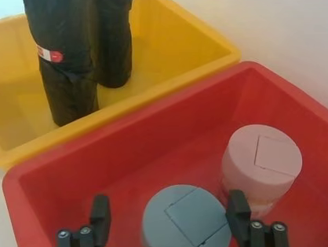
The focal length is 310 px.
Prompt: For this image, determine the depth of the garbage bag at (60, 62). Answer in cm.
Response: 23.7 cm

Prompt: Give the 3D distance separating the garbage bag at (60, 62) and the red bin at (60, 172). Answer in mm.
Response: 86 mm

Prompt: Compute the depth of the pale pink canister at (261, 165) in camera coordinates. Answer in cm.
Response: 19.1 cm

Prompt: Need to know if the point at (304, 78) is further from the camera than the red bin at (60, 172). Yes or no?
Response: Yes

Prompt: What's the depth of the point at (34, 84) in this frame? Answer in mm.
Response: 319 mm

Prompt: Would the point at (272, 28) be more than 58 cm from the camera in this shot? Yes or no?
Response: No

